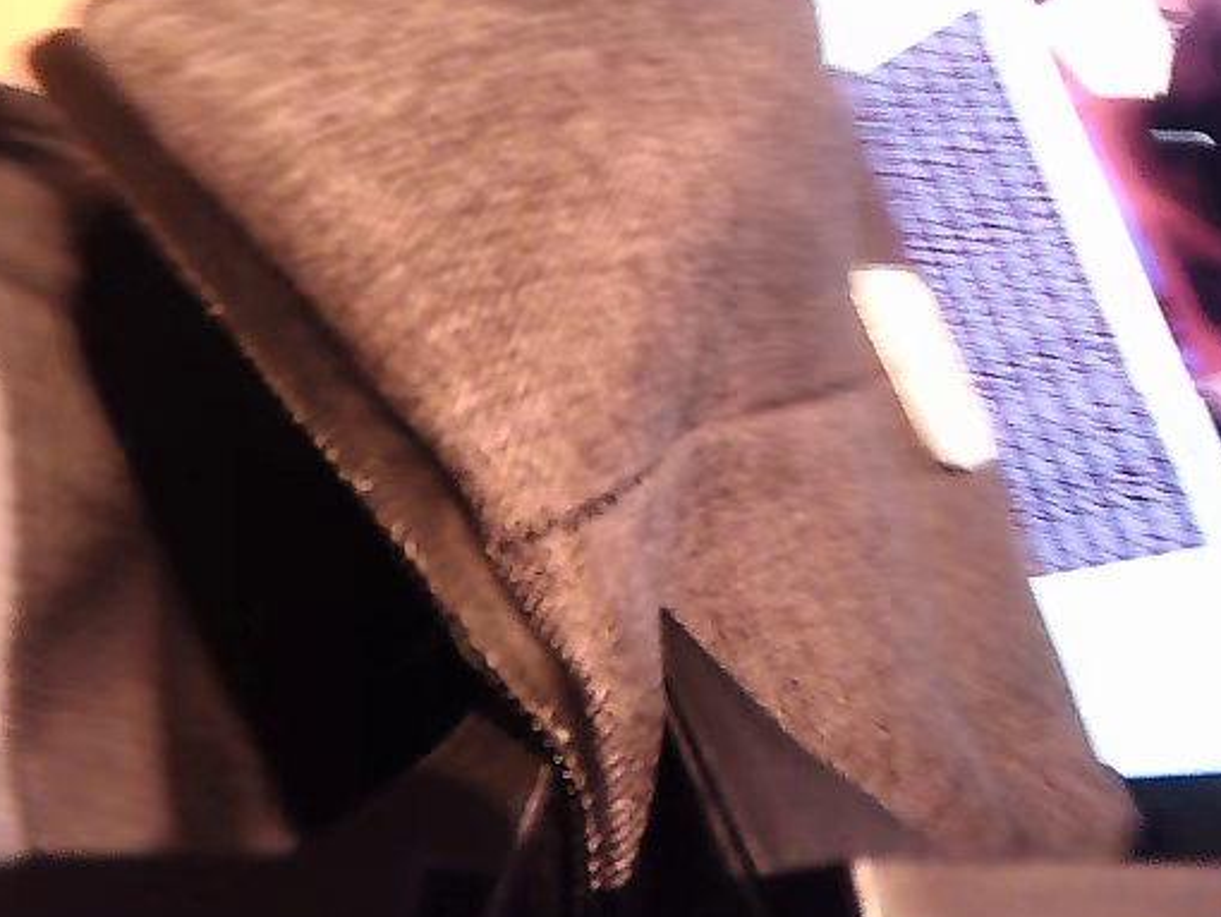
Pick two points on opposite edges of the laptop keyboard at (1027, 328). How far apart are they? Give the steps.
Actual span ~ 26.5 cm
Endpoints: (910, 48), (1123, 558)
Span in the image = sqrt((1123 - 910)**2 + (558 - 48)**2) = 553 px
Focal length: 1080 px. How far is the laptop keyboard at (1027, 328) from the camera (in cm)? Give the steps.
Depth = focal length * actual span / span in the image = 1080 * 26.5 / 553 = 51.8 cm
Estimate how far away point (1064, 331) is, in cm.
50.9
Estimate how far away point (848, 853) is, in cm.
7.8
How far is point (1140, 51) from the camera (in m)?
0.456
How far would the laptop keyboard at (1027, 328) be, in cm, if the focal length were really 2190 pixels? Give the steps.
Depth = focal length * actual span / span in the image = 2190 * 26.5 / 553 = 104.9 cm
